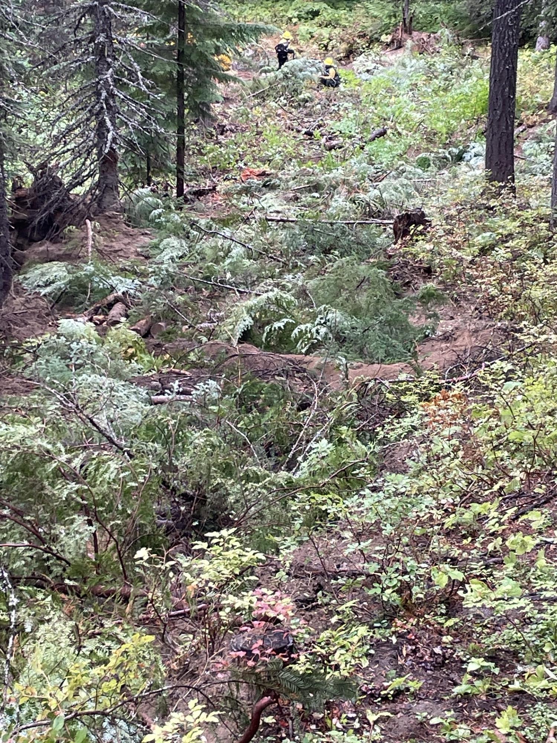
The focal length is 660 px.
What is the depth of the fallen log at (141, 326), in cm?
904.7
